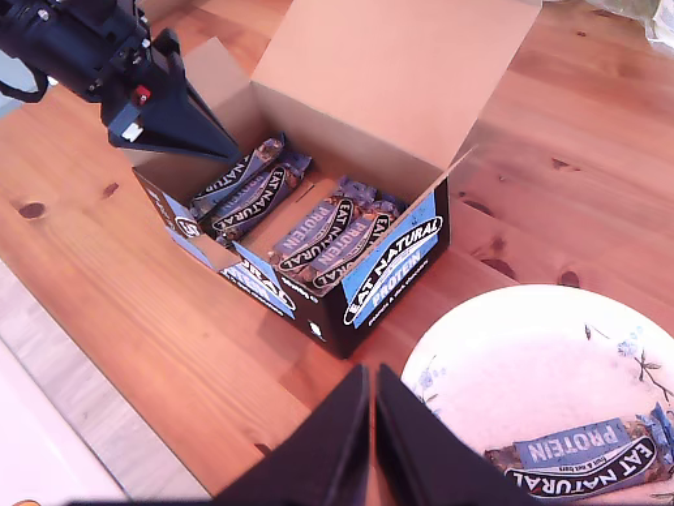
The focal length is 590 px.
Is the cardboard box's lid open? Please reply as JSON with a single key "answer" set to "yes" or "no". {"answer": "yes"}
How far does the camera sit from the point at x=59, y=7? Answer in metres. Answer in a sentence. Its depth is about 0.309 m.
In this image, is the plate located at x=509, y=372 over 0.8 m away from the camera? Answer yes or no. no
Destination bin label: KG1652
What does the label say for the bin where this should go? KG1652
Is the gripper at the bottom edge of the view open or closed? Closed, or very nearly
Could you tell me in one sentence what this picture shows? An open cardboard box of Eat Natural protein bars sits on a wooden surface next to a floral plate holding another bar, with dark gripper fingers at the bottom edge and a black robotic arm or tool at the top left.
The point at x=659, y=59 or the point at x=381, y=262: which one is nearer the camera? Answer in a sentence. Pretty sure it's the point at x=381, y=262.
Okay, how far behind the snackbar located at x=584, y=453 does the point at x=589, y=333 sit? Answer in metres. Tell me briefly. Around 0.062 m, I think.
